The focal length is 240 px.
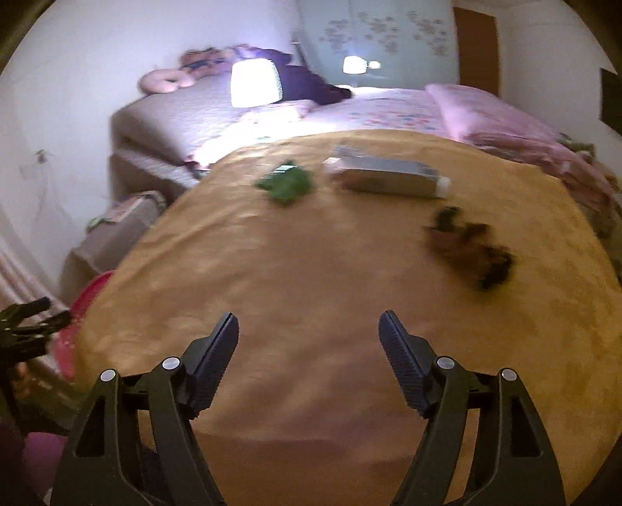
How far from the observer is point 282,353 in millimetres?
133

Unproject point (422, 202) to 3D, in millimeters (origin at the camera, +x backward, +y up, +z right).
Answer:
(-213, 52, 112)

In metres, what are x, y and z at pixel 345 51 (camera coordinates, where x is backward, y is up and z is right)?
(-2.505, 2.943, 0.531)

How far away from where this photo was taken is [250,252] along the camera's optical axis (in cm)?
19.8

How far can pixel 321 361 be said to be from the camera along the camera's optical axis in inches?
4.99

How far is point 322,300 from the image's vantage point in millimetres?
155

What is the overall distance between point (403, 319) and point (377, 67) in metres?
3.752

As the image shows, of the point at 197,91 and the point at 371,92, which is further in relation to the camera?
the point at 371,92

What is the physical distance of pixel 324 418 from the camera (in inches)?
4.06

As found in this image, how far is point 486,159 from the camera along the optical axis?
0.900 feet

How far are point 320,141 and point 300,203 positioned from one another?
0.181 metres

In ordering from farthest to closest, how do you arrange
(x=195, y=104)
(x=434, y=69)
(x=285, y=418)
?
(x=434, y=69)
(x=195, y=104)
(x=285, y=418)

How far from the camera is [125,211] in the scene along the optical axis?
2.692 feet

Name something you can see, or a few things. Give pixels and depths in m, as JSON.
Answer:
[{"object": "long white-and-tan carton", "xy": [388, 174], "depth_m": 0.212}, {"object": "crumpled green wrapper", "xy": [287, 184], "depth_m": 0.240}]

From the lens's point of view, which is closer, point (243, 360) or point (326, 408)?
point (326, 408)

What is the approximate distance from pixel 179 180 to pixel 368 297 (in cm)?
98.2

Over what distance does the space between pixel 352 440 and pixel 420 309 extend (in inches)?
3.51

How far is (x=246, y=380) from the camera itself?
12.2 cm
